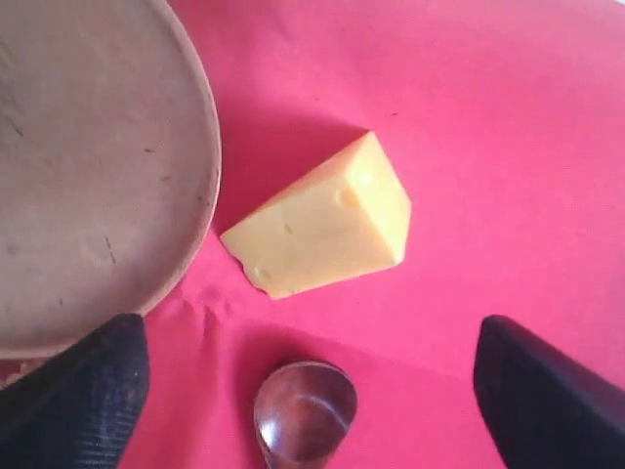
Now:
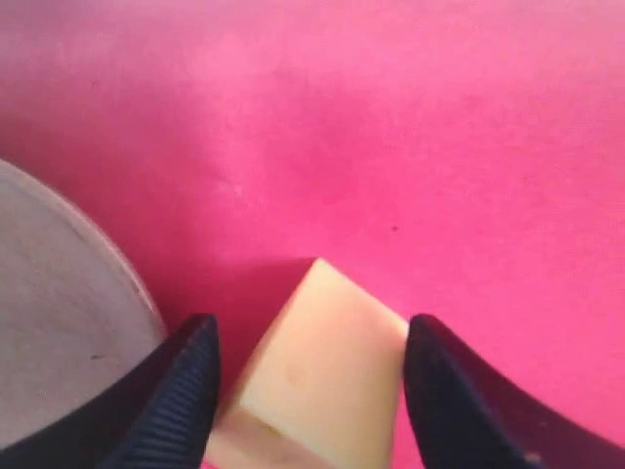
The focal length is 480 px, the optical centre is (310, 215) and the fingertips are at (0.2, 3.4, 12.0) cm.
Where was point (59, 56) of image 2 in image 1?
out of view
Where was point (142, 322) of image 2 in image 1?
[201, 132]
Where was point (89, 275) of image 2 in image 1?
[163, 80]
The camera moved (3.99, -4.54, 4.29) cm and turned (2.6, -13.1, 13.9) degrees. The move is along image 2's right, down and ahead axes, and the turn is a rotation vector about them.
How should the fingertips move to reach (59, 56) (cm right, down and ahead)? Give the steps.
Same point in image 1: out of view, so can't triangulate
Depth ≈ 12.1 cm
Right of the camera = (x − centre x) × depth / focal length = (59 − 310) × 12.1 / 480 = -6.3 cm
Down from the camera = (y − centre y) × depth / focal length = (56 − 215) × 12.1 / 480 = -4.0 cm
Offset = (right, down, depth) − fingertips = (-6.3, -4.0, 12.1) − (0.2, 3.4, 12.0) = (-6.5, -7.4, 0.1) cm
Would closing now pinch that exact spot? no
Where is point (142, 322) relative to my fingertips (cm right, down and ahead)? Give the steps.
Same point in image 1: (201, 132)
Lens distortion: small
Without the rotation = (201, 132) rotated by (-2.6, 13.1, -13.9) degrees = (298, 171)
Disparity in x = 298 − 142 = 156 px
Pixels from centre = 298 − 310 = -12 px
Depth = (focal length × move right − pixels from centre × move ahead) / disparity = (480 × 3.99 − (-12) × 4.29) / 156 = (1915.2 − (-51.48)) / 156 = 1966.68 / 156 = 12.6 cm
Right of the camera = (x − centre x) × depth / focal length = (142 − 310) × 12.6 / 480 = -4.4 cm
Down from the camera = (y − centre y) × depth / focal length = (322 − 215) × 12.6 / 480 = 2.8 cm
Offset = (right, down, depth) − fingertips = (-4.4, 2.8, 12.6) − (0.2, 3.4, 12.0) = (-4.6, -0.6, 0.6) cm
Would closing now pinch that exact spot? maybe
